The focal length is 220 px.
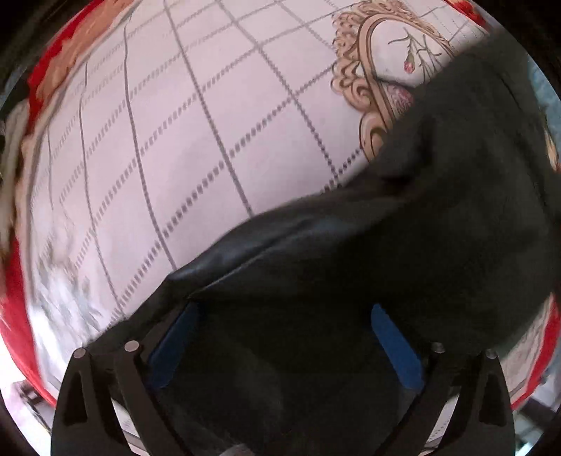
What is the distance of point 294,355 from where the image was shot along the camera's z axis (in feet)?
0.350

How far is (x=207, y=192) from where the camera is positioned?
0.108 metres

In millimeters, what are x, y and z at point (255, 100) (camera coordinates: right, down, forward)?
(-15, -80, 109)

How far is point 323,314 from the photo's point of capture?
107mm

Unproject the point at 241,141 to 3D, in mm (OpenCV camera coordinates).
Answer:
(-21, -51, 109)

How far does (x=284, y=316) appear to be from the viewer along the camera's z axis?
108 millimetres

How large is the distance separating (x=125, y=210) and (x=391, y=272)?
0.516ft

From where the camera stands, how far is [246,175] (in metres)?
0.108

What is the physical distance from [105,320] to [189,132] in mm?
144

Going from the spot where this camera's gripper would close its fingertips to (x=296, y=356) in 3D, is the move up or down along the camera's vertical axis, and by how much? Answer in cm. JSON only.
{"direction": "down", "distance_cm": 3.2}

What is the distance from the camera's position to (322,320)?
0.107m

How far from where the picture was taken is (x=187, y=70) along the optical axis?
0.109 m

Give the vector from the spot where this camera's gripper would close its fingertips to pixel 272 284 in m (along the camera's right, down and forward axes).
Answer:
(-0.004, -0.011, -0.025)

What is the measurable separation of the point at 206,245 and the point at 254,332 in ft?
0.178

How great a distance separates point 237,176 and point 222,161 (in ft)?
0.042

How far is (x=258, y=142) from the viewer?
0.357 feet

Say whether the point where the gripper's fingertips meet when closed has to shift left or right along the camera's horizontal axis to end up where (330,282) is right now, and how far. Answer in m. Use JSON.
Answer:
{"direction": "right", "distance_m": 0.025}

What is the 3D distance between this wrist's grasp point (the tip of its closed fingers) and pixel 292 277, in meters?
0.030

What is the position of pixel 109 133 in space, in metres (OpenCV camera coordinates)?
(-0.128, -0.077, 0.108)

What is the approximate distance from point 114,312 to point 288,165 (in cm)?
15.0

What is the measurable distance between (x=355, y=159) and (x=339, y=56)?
3.48 inches

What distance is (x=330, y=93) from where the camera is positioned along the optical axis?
0.110 metres
